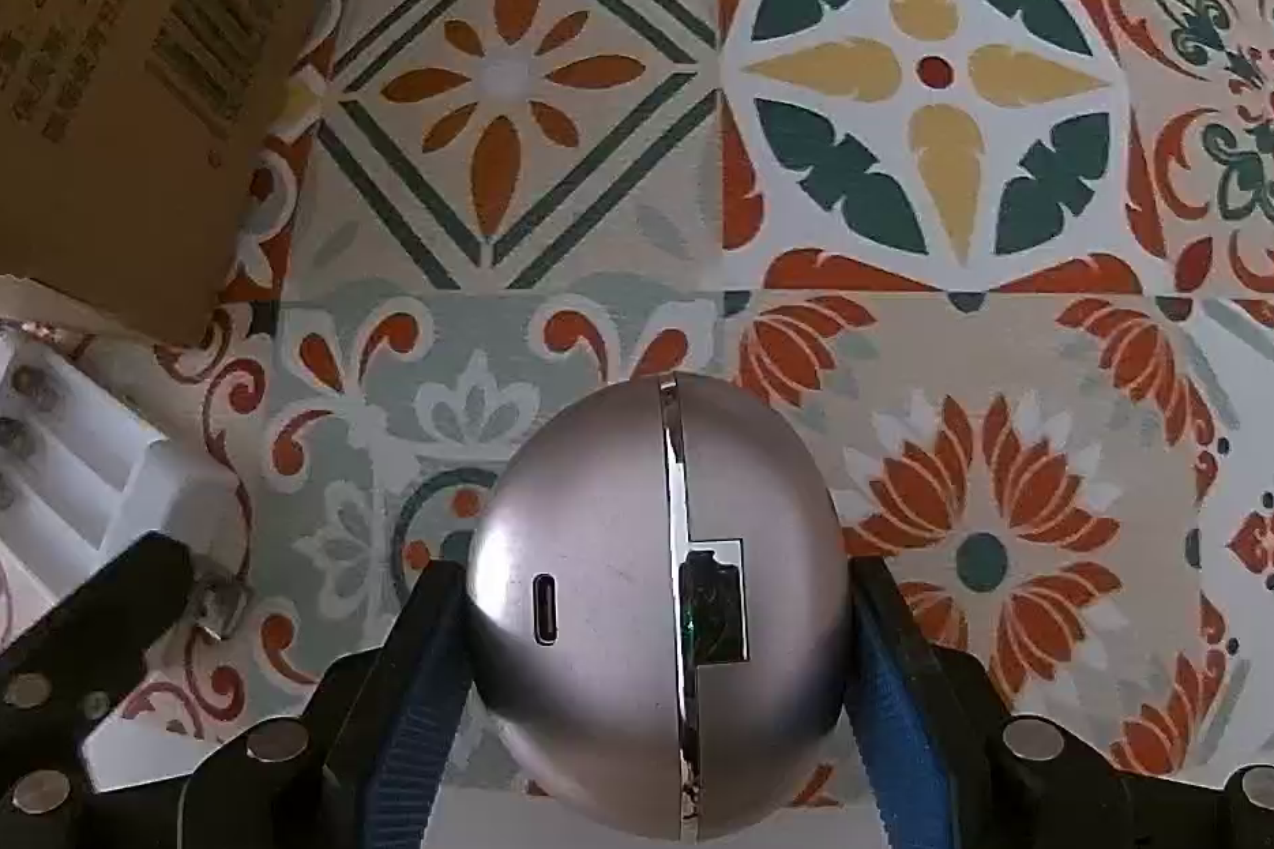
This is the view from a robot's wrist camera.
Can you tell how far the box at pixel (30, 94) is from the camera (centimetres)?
Looks like 9.9 cm.
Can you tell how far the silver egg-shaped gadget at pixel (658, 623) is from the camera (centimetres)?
Looks like 9.6 cm.
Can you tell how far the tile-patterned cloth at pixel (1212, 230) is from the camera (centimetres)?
Looks like 14.6 cm.
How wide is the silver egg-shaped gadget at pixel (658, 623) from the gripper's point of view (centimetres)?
I'd put it at 4.8 cm.
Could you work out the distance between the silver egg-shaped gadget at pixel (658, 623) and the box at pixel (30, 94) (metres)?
About 0.121 m, straight-line.
